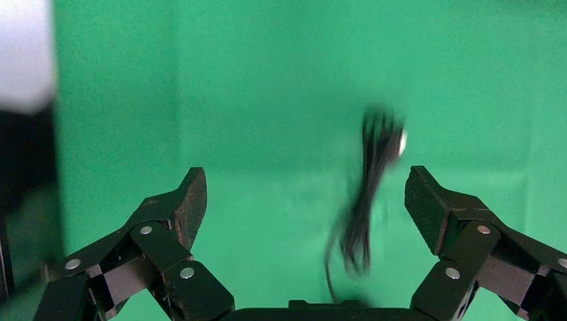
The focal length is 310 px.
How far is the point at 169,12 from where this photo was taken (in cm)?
25.5

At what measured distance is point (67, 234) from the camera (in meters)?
0.257

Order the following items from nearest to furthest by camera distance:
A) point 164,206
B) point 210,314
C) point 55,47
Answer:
point 210,314 → point 164,206 → point 55,47

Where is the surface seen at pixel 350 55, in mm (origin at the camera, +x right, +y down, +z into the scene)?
(59, -92, 275)

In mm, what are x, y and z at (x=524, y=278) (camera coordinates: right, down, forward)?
(71, 35, 91)

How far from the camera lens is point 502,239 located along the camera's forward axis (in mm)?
99

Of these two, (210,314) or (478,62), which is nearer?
(210,314)

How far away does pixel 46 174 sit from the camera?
0.252 m

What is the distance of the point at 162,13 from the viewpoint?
0.834 ft

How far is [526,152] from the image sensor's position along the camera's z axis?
303 mm

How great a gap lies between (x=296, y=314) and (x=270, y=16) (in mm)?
251

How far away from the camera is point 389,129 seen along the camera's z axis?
0.284 meters

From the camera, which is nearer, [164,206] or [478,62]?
[164,206]

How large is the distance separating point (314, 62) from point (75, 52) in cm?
19.3

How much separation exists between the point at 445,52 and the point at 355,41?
8.7cm

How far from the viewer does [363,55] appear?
0.906 ft

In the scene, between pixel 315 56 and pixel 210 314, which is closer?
pixel 210 314

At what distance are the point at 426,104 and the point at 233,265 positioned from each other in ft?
0.746

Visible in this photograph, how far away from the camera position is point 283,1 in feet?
0.869

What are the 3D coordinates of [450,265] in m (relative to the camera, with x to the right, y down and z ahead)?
(0.044, 0.028, 0.082)

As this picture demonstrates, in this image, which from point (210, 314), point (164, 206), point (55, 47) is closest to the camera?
point (210, 314)

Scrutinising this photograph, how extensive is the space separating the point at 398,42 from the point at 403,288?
230mm

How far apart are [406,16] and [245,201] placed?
0.713ft
